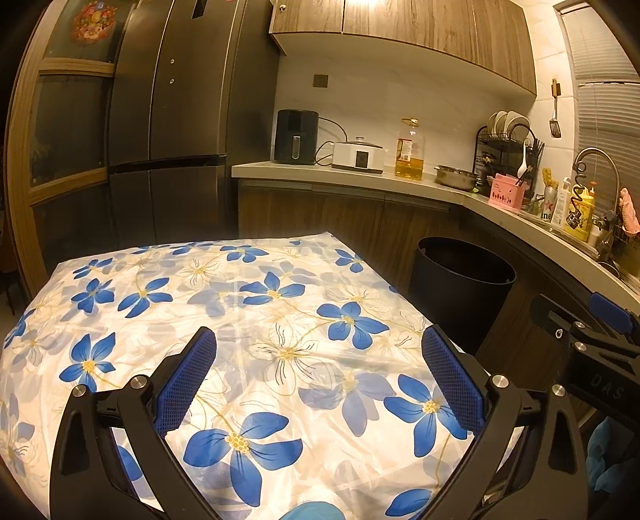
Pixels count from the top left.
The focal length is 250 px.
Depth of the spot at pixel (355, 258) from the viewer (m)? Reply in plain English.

The image puts the spot at pixel (355, 258) at a depth of 0.56 meters.

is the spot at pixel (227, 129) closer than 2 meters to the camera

yes

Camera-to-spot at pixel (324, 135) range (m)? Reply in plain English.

From the look of it, the spot at pixel (324, 135) is 1.34 meters from the camera.

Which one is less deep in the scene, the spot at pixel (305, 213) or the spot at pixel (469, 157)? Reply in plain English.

Of the two, the spot at pixel (305, 213) and the spot at pixel (469, 157), the one nearest the camera is the spot at pixel (305, 213).

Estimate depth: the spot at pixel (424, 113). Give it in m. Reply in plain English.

From the lens, the spot at pixel (424, 113) is about 1.22 meters away.

